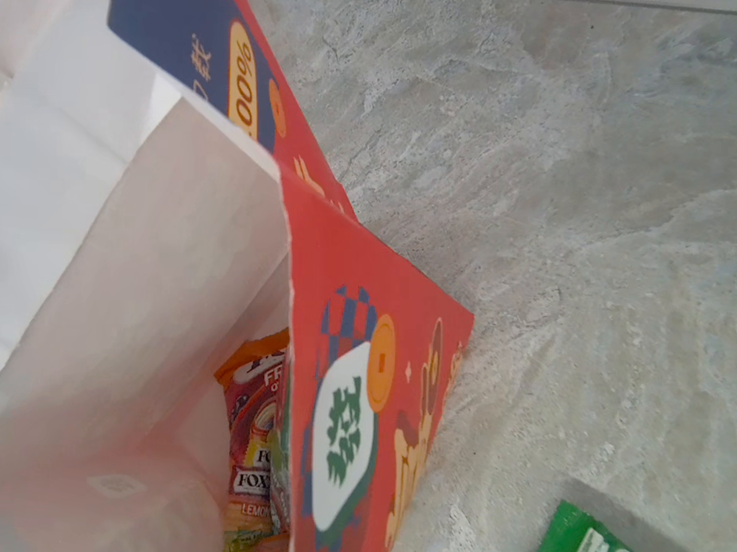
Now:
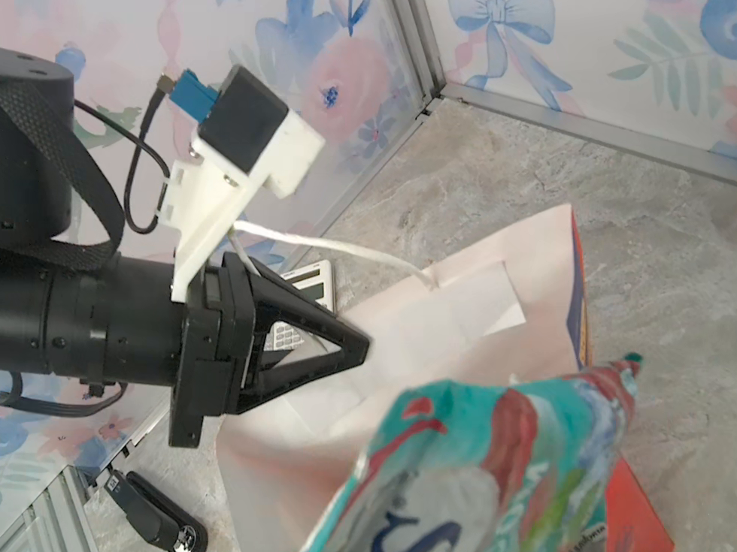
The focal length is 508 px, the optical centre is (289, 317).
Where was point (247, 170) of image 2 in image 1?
moved
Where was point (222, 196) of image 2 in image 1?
moved
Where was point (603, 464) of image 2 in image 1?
moved
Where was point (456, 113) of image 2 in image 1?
out of view
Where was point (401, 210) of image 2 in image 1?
hidden
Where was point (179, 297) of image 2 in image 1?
moved
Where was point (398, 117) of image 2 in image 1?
hidden
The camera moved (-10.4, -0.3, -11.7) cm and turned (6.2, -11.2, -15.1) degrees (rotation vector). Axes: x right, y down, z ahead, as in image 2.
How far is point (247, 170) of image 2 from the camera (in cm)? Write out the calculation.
In image 1: it moved, so can't triangulate
Depth ≈ 21.1 cm
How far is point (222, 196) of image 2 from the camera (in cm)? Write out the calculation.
In image 1: it moved, so can't triangulate
Depth ≈ 21.9 cm
